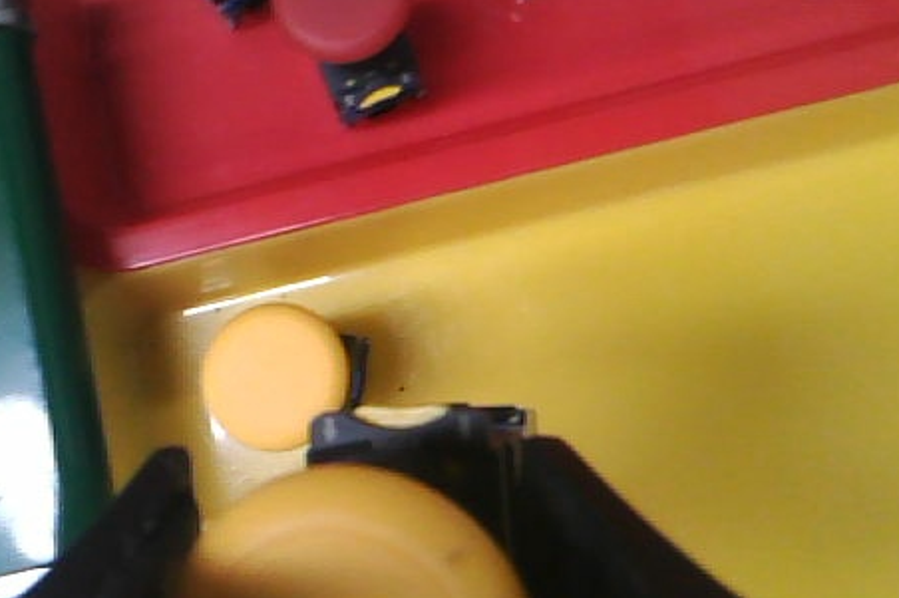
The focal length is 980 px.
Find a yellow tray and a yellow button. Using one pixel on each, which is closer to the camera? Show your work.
Yellow tray: at (742, 310), depth ≈ 31.5 cm
Yellow button: at (273, 370), depth ≈ 25.2 cm
Depths: 25.2 < 31.5
Closer: yellow button
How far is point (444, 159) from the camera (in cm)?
29.9
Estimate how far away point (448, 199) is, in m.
0.302
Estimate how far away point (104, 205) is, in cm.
32.7
